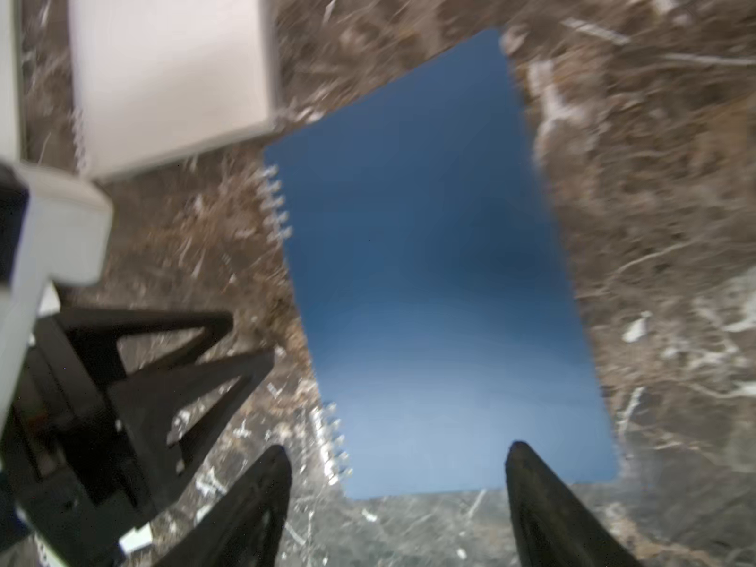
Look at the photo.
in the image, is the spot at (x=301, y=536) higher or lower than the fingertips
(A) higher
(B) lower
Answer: (B) lower
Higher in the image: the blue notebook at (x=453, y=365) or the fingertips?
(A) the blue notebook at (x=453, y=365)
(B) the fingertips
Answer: (A) the blue notebook at (x=453, y=365)
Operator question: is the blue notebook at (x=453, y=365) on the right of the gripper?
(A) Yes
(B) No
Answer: (A) Yes
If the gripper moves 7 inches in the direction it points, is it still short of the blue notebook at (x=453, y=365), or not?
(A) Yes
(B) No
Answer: (B) No
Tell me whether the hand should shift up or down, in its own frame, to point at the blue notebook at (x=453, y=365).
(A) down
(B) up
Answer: (A) down
